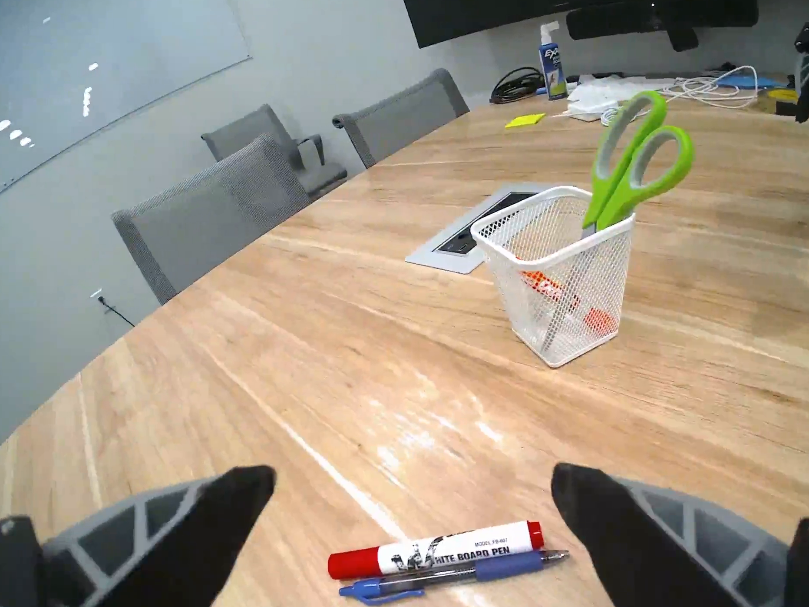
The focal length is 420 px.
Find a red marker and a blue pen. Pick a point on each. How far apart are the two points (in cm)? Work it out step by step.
Red marker: at (520, 537), depth: about 23.6 cm
Blue pen: at (374, 591), depth: about 24.7 cm
Difference in the image plane: about 9.4 cm
Depth difference = 24.7 - 23.6 = 1.1 cm
Straight-line distance = sqrt(difference in the image plane^2 + depth difference^2) = sqrt(9.4^2 + 1.1^2) = 9.5 cm
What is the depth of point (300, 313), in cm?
56.8
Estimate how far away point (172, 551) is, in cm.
7.1
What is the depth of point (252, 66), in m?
2.246
